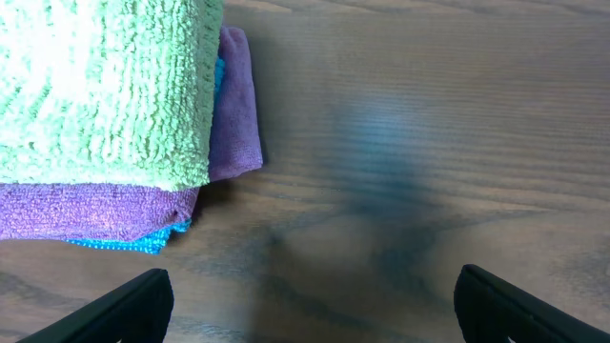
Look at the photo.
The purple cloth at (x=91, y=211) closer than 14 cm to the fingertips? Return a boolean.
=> true
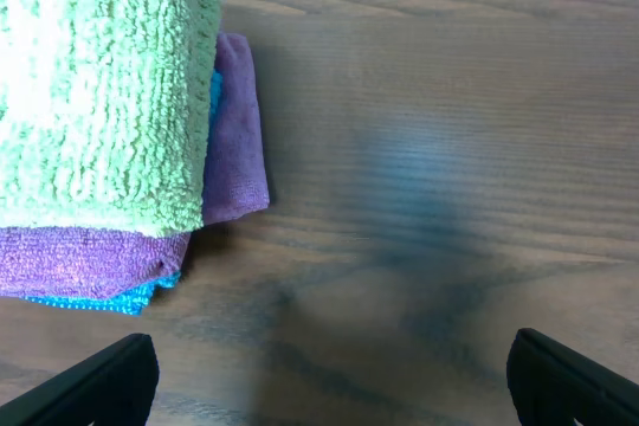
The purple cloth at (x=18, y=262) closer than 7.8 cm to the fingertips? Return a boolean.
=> false
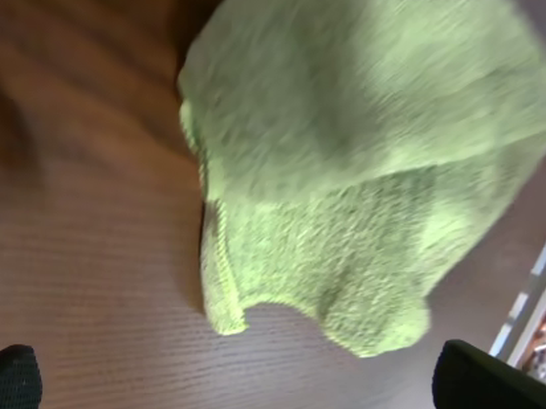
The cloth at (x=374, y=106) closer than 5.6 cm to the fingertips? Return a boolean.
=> false
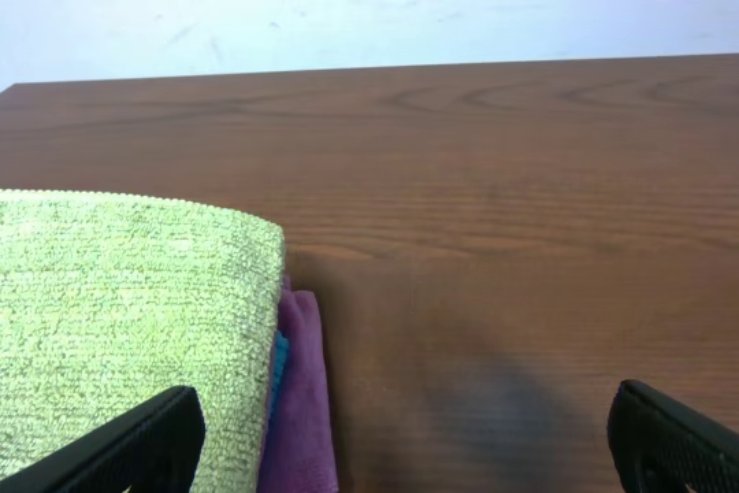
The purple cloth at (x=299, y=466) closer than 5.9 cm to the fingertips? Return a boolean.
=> false
